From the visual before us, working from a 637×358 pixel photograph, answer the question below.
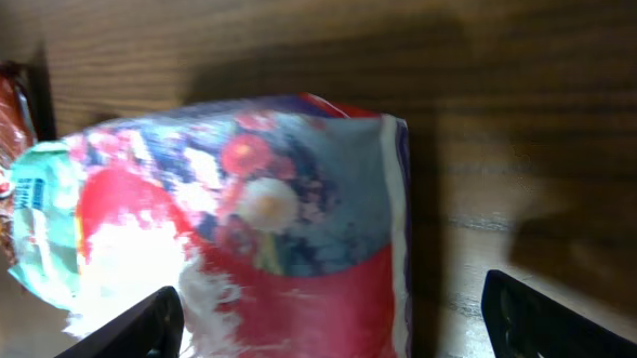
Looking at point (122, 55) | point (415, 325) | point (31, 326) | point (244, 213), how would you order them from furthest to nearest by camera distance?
point (31, 326)
point (122, 55)
point (415, 325)
point (244, 213)

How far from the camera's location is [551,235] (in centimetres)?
9.8

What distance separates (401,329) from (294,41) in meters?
0.110

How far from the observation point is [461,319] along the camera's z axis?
0.115m

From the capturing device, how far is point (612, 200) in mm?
89

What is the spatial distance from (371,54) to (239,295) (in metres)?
0.089

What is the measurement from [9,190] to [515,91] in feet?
1.113

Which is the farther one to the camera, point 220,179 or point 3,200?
point 3,200

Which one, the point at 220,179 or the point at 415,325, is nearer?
the point at 220,179

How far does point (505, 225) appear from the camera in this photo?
104mm

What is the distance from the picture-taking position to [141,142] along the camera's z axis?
10.9 cm

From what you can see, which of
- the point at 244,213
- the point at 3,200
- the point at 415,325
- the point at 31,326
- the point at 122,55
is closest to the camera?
the point at 244,213

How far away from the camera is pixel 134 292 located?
0.110 meters

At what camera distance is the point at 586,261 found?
0.094 m

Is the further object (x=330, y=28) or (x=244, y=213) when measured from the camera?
(x=330, y=28)

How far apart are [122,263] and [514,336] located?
0.376 feet

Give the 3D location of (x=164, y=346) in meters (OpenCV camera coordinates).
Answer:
(-0.038, 0.042, 0.087)

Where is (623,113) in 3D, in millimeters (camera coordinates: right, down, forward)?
(76, -17, 86)

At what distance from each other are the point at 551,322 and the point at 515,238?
4.1 cm

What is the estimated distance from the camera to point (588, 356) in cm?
5.7

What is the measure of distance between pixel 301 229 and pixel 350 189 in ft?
0.048

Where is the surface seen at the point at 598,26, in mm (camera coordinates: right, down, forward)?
(71, -39, 87)

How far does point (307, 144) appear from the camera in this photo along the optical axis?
0.077 m
